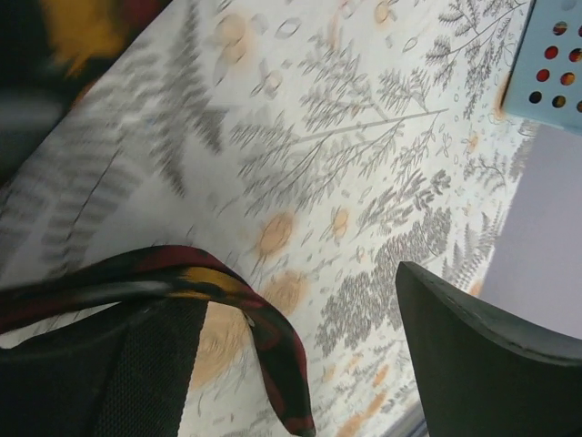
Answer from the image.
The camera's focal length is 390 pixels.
> how far till the fingertips are even with the fabric seen at (292,138)
0.047 meters
> Is the fabric seen at (292,138) left or right of the gripper, and by how much?
left: 0.005 meters
